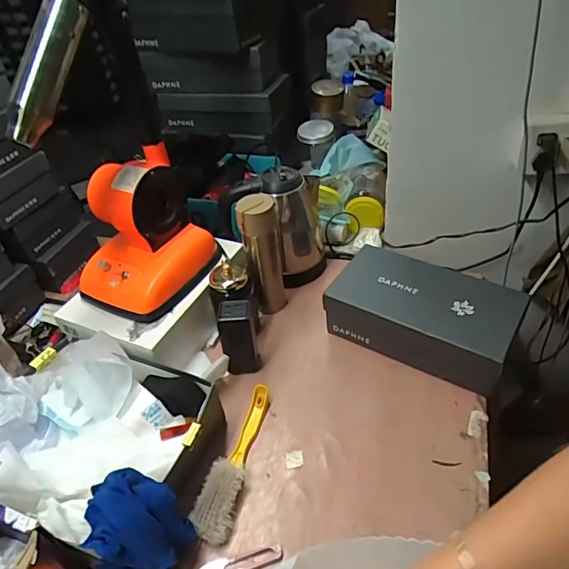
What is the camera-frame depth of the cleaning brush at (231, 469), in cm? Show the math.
Edges: (259, 384), (206, 543)
Actual span parallel to the image plane ~ 24.7 cm
Span in pixels = sqrt((259 - 206)**2 + (543 - 384)**2) = 168 px
Focal length ~ 460 px
Depth = focal length * actual span / span in pixels = 460 * 24.7 / 168 = 67.6 cm
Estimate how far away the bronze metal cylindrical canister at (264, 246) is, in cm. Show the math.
Edges: (253, 194), (268, 314)
Actual span parallel to the image plane ~ 23.0 cm
Span in pixels = sqrt((268 - 253)**2 + (314 - 194)**2) = 121 px
Depth = focal length * actual span / span in pixels = 460 * 23.0 / 121 = 87.4 cm
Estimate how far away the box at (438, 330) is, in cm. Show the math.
Edges: (332, 282), (508, 350)
Actual span parallel to the image plane ~ 32.9 cm
Span in pixels = sqrt((508 - 332)**2 + (350 - 282)**2) = 189 px
Depth = focal length * actual span / span in pixels = 460 * 32.9 / 189 = 80.1 cm
